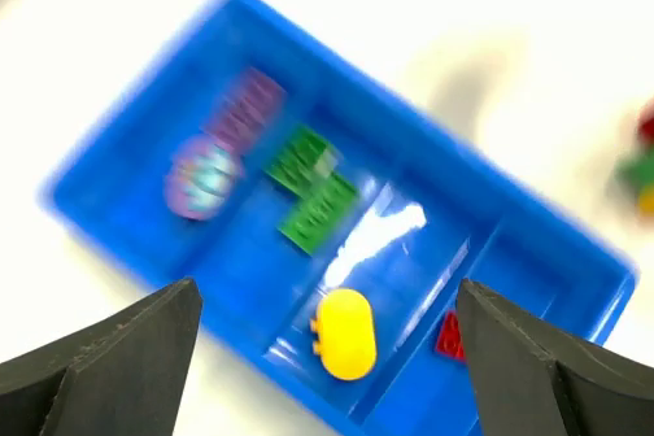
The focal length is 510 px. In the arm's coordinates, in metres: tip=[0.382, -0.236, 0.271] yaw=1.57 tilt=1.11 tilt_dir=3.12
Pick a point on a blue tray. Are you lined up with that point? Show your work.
Blue tray: at (437, 219)
Going straight down, the gripper lands at: (329, 327)
Gap right in the image ~ 0.090 m
Gap up in the image ~ 0.089 m
Image right, in the arm's axes = (cos(yaw), sin(yaw)) = (cos(1.57), sin(1.57)) = (0.001, 1.000)
Image up, in the arm's axes = (-sin(yaw), cos(yaw)) = (-1.000, 0.001)
Move = gap right * image right + gap up * image up = 0.090 * (0.001, 1.000) + 0.089 * (-1.000, 0.001) = (-0.089, 0.090) m
Target = tip + move = (0.382, -0.236) + (-0.089, 0.090) = (0.293, -0.146) m
Length of the move = sqrt((-0.089)**2 + 0.090**2) = 0.127 m
Lined up (within 0.02 m)? 0.127 >= 0.02, so no
